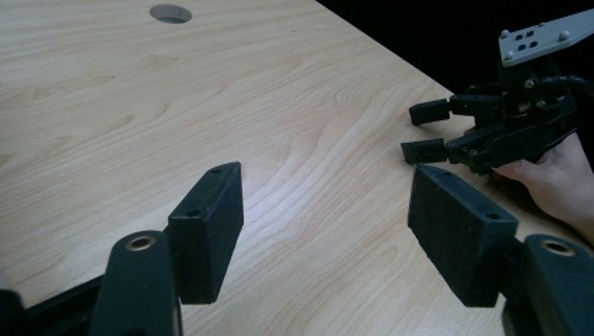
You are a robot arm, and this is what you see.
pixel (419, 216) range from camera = 9.6 cm
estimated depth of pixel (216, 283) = 7.7 cm
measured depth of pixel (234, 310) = 18.5 cm
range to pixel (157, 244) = 6.6 cm
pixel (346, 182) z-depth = 27.2 cm
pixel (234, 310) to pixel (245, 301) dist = 0.8 cm
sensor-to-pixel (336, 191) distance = 26.3 cm
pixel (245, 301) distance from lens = 19.0 cm
